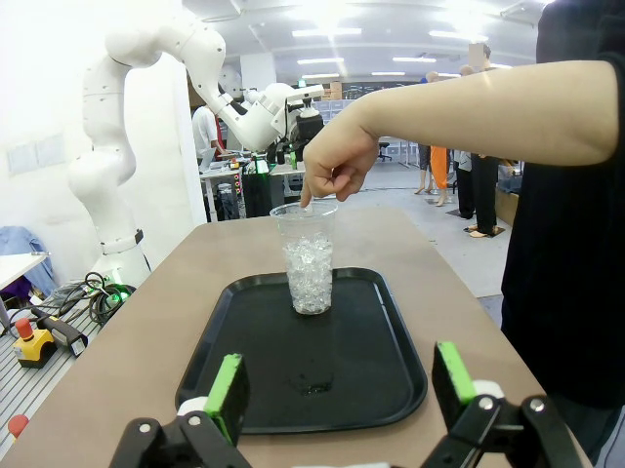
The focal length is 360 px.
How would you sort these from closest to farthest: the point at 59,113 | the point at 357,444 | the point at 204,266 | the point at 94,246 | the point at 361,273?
the point at 357,444 < the point at 361,273 < the point at 204,266 < the point at 59,113 < the point at 94,246

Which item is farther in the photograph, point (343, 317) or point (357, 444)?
point (343, 317)

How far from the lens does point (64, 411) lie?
12.34 inches

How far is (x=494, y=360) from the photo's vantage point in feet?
1.082

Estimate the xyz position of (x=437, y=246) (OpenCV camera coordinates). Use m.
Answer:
(1.205, 0.006, 3.079)

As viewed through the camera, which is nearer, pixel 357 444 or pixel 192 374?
pixel 357 444

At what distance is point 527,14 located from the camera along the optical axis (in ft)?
11.593

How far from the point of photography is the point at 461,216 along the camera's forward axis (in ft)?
12.390

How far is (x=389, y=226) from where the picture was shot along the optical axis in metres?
0.779

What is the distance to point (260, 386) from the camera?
351 millimetres

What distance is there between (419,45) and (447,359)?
6.299 meters

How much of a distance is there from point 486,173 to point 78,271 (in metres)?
3.541

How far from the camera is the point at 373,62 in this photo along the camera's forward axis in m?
5.334

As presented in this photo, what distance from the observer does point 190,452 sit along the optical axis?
3.46 inches

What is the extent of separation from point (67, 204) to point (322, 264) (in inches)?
86.42

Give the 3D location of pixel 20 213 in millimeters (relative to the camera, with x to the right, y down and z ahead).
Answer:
(-2021, -231, 1953)

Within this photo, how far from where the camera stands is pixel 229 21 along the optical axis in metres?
4.103

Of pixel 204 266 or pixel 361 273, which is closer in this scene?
pixel 361 273

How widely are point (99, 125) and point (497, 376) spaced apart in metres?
0.918

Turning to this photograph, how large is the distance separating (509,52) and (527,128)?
6723 mm

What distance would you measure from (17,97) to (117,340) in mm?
2330

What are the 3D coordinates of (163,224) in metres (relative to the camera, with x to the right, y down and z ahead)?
(-0.833, -0.122, 1.985)

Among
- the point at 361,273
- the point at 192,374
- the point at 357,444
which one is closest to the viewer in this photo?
the point at 357,444
